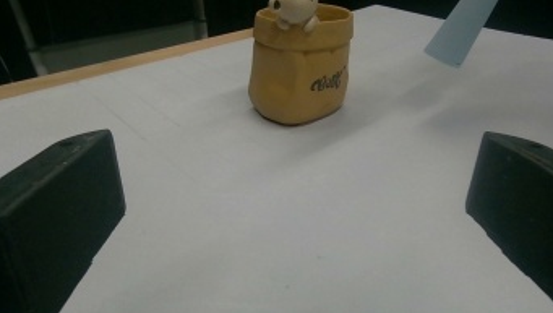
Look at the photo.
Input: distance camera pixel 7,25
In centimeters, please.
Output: Somewhere near 130.5 cm.
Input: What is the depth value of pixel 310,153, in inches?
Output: Depth: 9.9 in.
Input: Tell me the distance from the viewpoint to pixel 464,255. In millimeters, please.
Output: Its depth is about 175 mm.
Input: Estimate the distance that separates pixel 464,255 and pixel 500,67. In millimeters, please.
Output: It's about 306 mm.
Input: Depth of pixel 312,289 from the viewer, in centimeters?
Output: Estimated at 15.8 cm.
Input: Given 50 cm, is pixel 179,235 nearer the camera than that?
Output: Yes.
